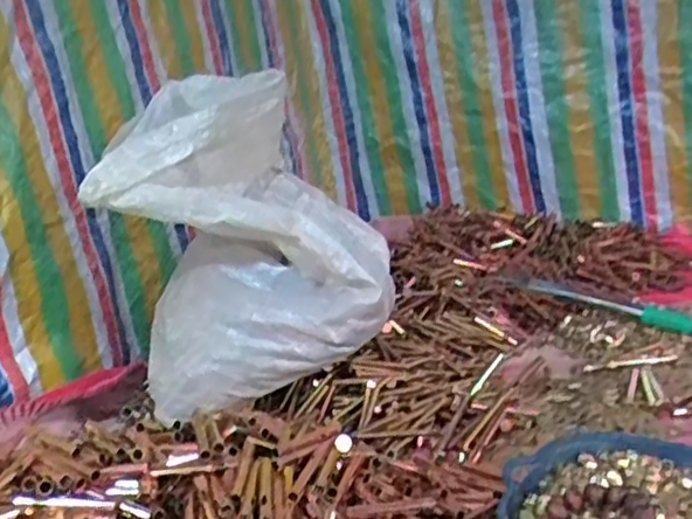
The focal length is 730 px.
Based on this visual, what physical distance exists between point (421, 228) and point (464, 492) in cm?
77.5

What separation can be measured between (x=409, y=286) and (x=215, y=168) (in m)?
0.449

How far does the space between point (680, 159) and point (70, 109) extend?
1333mm

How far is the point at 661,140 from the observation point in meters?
1.573

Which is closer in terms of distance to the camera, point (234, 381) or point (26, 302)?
point (234, 381)

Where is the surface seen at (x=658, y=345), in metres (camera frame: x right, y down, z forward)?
(0.481, 0.132, 1.130)

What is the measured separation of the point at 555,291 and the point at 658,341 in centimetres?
18.5

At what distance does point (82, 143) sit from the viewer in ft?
3.858

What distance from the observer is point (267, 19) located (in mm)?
1573

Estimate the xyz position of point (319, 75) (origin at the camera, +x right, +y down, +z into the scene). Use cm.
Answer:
(-6.0, -42.2, 168.3)

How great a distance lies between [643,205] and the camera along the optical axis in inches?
69.21

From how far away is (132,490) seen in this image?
26.12 inches

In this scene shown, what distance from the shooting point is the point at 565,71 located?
1.558 metres

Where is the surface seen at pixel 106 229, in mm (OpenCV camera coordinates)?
(-404, -50, 1240)

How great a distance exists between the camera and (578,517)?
0.591 metres

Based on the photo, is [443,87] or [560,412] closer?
[560,412]

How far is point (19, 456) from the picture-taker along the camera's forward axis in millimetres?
665

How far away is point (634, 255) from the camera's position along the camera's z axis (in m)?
1.512

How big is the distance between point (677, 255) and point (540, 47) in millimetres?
521

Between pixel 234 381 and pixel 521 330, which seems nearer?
pixel 234 381

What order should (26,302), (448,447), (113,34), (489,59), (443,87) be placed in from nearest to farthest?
(448,447) → (26,302) → (113,34) → (489,59) → (443,87)

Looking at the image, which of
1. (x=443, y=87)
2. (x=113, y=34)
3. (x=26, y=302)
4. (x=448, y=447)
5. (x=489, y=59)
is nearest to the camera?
(x=448, y=447)

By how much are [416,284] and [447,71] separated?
537 millimetres
